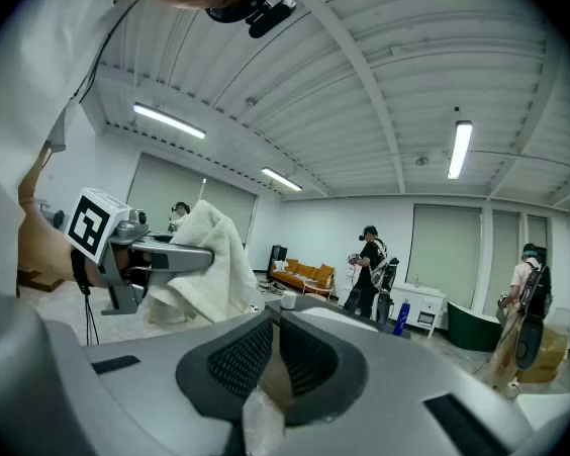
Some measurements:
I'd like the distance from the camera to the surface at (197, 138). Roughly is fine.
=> Approximately 266 centimeters
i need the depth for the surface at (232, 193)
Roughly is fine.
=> Approximately 453 centimeters
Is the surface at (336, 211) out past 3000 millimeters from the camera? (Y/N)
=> Y
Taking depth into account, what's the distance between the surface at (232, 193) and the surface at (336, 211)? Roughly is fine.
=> Approximately 315 centimeters
